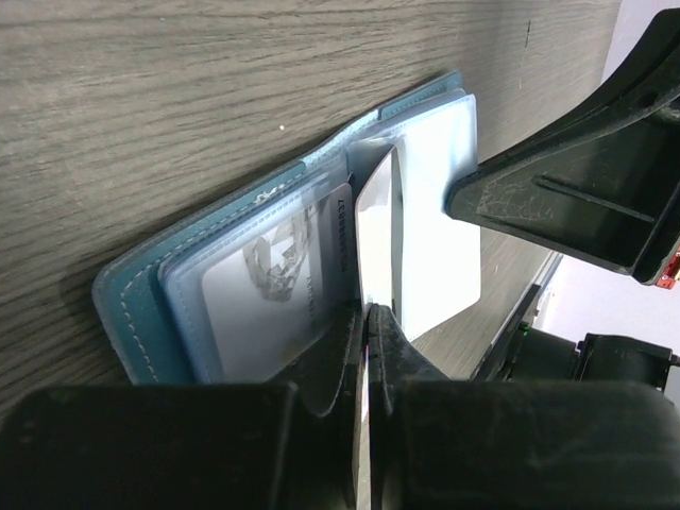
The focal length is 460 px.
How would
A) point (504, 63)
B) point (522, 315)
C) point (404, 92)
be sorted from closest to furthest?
point (404, 92)
point (504, 63)
point (522, 315)

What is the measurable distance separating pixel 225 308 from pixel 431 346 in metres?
0.19

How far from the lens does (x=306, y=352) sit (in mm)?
99

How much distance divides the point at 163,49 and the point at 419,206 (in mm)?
108

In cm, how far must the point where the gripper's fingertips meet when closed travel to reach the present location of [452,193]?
6.7

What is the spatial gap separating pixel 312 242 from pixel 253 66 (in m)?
0.05

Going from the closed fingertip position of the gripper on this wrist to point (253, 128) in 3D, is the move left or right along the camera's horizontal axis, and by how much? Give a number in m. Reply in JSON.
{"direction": "left", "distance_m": 0.027}

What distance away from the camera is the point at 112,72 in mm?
80

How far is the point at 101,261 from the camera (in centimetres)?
8.8

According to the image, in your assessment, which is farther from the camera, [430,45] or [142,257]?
[430,45]

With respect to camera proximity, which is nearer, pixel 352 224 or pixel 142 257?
pixel 142 257

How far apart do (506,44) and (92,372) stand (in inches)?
9.37

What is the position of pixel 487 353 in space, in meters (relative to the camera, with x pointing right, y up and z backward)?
(0.140, -0.093, -0.426)

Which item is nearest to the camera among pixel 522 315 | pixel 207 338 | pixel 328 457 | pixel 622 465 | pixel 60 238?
pixel 622 465

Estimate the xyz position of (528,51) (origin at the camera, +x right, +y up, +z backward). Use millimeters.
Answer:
(115, 124, -272)

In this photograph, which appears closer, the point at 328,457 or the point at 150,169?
the point at 328,457

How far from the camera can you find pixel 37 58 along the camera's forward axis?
71 millimetres

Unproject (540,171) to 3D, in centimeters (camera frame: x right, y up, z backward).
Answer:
(7.9, 3.3, -17.5)

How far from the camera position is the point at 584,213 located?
18.1 cm

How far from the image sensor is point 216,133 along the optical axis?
10.1cm

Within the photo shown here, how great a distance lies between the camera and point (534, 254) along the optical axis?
0.49 meters

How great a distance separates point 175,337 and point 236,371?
0.02 m

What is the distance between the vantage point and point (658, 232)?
0.17m

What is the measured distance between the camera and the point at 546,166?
17.4 cm

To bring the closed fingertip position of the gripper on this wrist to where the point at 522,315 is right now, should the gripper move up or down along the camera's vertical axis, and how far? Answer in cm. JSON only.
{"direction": "down", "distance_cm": 4.7}

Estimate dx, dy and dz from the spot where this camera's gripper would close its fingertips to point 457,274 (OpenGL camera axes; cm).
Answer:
(4.6, 1.0, -5.4)
